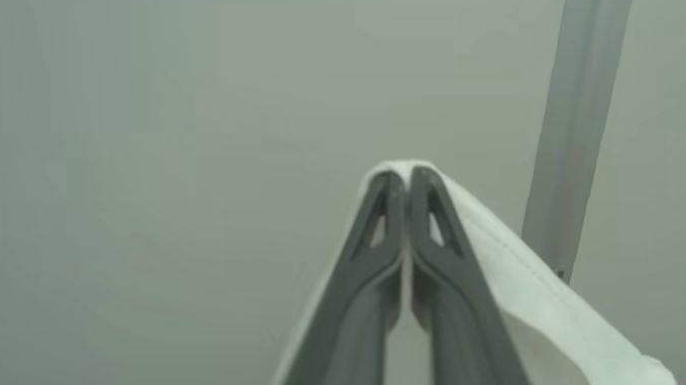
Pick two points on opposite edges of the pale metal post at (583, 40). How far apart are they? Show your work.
Physical size ≈ 6.0 cm
Edges: (559, 36), (622, 48)
Size in the image = √((622 − 559)² + (48 − 36)²) = 64 px
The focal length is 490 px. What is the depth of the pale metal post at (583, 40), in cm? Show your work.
Depth = focal length × physical size ÷ size in the image = 490 × 6.0 ÷ 64 = 45.9 cm
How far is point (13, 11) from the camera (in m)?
0.292
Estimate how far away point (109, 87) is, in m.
0.326
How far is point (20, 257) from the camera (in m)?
0.334
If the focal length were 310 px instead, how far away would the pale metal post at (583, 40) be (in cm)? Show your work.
Depth = focal length × physical size ÷ size in the image = 310 × 6.0 ÷ 64 = 29.1 cm
